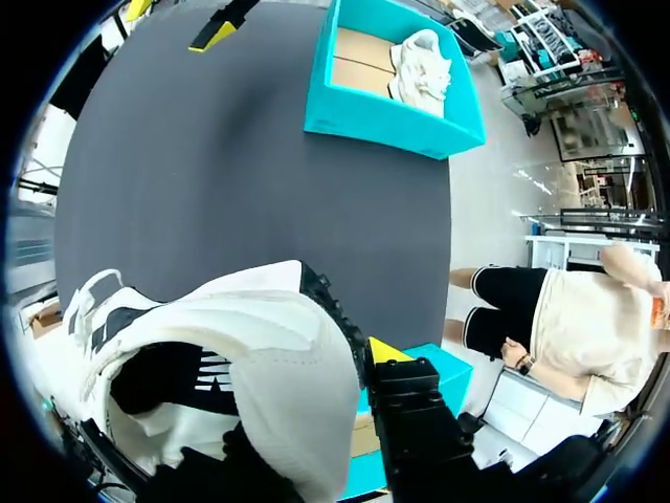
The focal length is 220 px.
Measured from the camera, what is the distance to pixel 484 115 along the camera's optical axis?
1.588 meters

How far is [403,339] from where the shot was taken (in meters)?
0.436

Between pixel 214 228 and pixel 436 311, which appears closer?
pixel 214 228

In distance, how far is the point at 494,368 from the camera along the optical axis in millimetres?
1960

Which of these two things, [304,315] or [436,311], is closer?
[304,315]

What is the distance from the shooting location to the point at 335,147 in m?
0.351

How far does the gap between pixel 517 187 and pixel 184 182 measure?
2703mm

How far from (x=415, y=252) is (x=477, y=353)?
6.593 feet

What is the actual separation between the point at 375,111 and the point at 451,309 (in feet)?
5.221

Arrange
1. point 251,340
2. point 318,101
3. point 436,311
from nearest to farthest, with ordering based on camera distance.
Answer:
point 251,340, point 318,101, point 436,311

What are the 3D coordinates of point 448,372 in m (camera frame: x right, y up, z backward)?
(0.182, -0.210, -0.337)

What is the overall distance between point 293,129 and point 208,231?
220 millimetres

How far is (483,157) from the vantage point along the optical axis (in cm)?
157.5

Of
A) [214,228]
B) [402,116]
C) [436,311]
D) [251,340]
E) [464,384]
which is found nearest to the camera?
[251,340]

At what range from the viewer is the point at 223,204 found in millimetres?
298

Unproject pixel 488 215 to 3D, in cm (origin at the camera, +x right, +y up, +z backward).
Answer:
(120.7, 37.3, -161.8)

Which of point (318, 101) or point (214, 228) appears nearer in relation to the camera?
point (318, 101)

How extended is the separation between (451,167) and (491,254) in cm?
84.5

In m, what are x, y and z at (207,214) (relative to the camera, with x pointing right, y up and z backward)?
(-0.223, 0.069, -0.290)

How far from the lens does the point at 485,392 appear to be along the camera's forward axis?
1982mm

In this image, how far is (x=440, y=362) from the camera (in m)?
0.378

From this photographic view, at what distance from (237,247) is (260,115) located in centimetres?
23.1

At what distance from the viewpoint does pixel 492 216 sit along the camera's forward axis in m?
1.642
